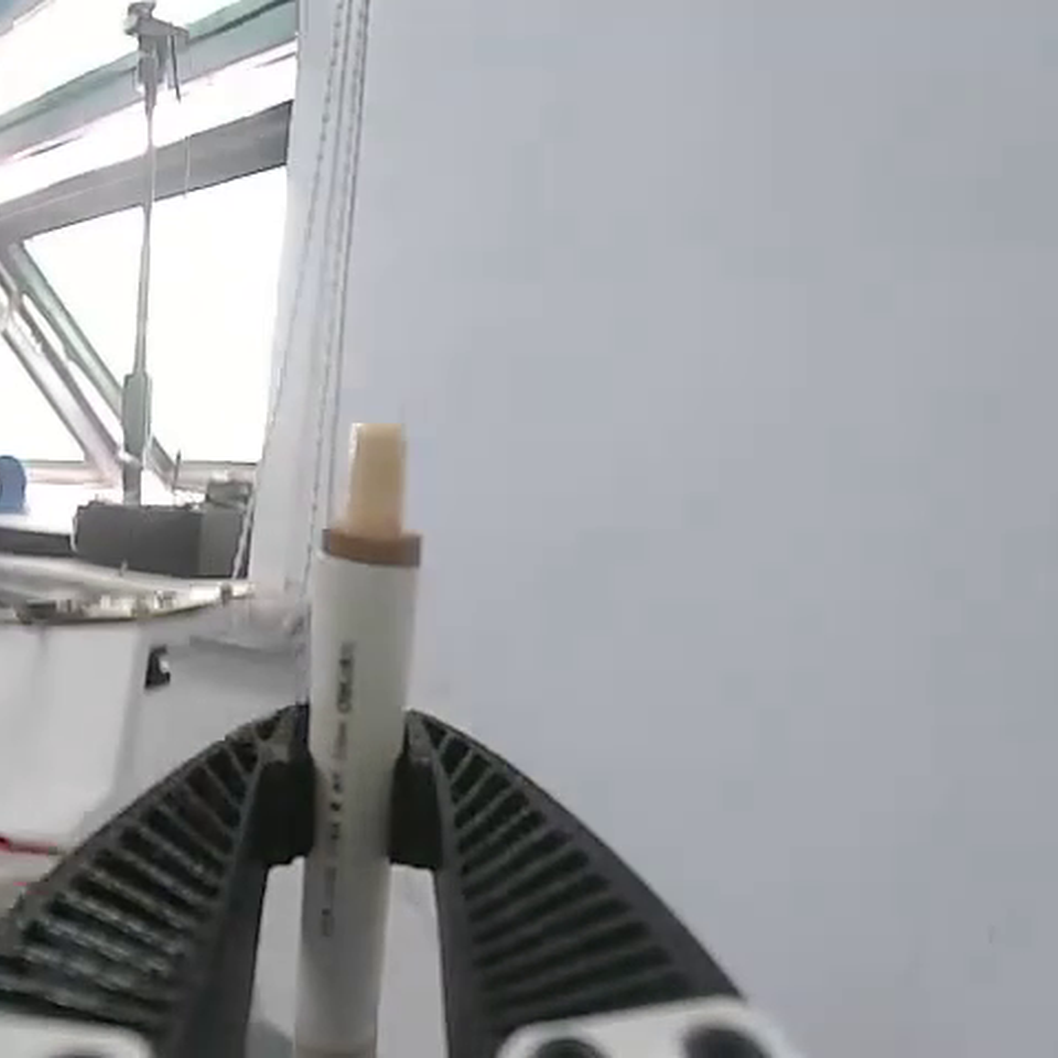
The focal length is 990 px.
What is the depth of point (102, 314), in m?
1.042
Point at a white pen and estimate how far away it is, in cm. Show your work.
Position in the image: (351, 620)
Edge pixels: (309, 737), (401, 744)
Span in the image = √((401 − 309)² + (744 − 737)²) = 92 px
Real span ≈ 1.1 cm
Distance = focal length × real span / span in the image = 990 × 1.1 / 92 = 11.8 cm
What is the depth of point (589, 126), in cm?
52.8
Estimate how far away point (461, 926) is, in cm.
9.1
